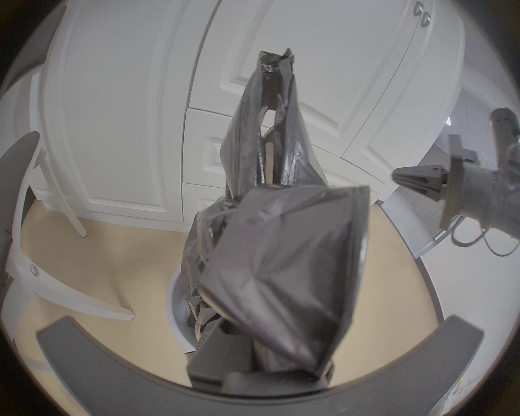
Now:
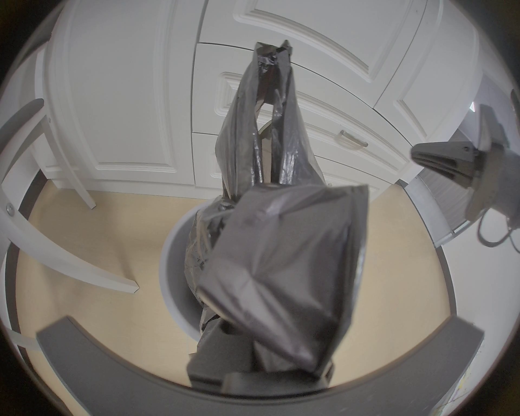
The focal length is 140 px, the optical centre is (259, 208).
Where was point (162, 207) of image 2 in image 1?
[152, 240]
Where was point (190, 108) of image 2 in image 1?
[180, 163]
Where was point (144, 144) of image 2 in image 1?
[138, 188]
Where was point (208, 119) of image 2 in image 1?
[197, 173]
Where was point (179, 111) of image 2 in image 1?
[171, 165]
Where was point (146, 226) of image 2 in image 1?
[139, 259]
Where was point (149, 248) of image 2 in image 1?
[142, 279]
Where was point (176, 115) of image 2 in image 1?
[168, 168]
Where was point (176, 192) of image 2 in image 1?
[166, 227]
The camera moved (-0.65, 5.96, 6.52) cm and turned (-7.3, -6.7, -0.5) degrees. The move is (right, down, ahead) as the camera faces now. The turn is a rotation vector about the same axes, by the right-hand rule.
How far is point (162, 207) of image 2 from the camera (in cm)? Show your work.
In image 1: (152, 240)
Lens distortion: too large to triangulate
Depth: about 42.5 cm
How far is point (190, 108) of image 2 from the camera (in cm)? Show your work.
In image 1: (180, 163)
Lens distortion: too large to triangulate
Depth: about 22.8 cm
